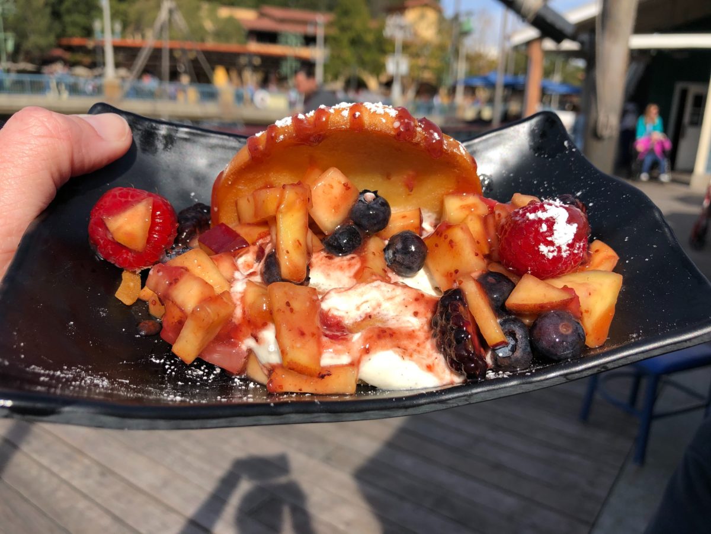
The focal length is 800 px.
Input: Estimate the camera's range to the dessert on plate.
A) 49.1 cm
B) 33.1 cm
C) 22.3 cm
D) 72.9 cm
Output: C) 22.3 cm
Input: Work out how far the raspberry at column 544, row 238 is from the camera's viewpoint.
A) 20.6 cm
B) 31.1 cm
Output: A) 20.6 cm
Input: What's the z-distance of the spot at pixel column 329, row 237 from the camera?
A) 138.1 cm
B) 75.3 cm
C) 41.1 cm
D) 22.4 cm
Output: D) 22.4 cm
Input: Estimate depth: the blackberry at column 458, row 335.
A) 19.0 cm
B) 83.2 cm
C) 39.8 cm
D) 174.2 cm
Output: A) 19.0 cm
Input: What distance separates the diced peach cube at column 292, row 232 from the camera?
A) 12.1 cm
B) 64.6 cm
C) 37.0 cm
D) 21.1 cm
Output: D) 21.1 cm
